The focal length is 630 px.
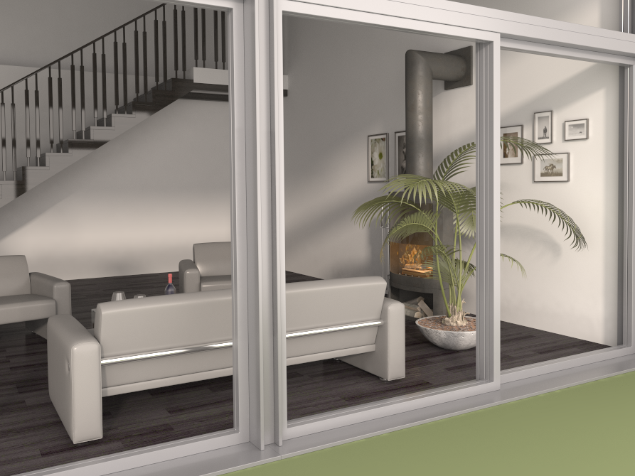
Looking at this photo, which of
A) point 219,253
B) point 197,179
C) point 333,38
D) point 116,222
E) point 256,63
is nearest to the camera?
point 256,63

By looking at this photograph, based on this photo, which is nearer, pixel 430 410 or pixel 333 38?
pixel 430 410

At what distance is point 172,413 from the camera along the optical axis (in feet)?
12.0

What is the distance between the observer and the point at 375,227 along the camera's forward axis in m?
7.74

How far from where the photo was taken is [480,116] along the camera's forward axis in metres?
3.91

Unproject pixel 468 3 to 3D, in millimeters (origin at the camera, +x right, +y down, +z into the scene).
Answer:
(1500, -2339, 6203)

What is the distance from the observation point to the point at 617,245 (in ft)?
16.4

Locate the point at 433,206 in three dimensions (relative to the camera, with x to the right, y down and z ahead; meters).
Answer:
(1.07, -0.30, 5.86)

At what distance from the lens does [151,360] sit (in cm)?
342

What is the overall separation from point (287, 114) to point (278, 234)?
22.2ft

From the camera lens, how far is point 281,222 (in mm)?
3127

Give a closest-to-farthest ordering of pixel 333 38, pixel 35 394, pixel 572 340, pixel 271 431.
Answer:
pixel 271 431 → pixel 35 394 → pixel 572 340 → pixel 333 38

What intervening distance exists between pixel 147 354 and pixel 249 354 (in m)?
0.60

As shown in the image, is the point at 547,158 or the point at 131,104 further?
the point at 131,104

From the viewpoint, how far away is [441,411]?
3610 mm

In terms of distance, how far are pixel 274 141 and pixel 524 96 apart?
3466 mm

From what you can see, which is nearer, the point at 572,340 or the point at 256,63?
the point at 256,63

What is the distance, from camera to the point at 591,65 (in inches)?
200

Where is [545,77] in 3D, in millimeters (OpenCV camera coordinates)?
(1984, -1399, 5478)

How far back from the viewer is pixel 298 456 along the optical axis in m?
3.08

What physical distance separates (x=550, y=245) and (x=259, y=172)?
3.47m

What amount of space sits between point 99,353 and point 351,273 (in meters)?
5.31

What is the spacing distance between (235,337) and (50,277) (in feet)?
9.51
